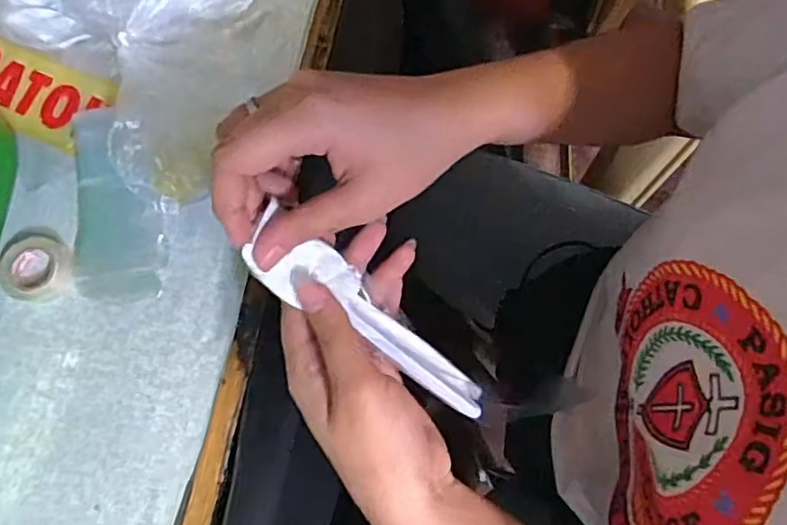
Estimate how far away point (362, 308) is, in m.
0.316
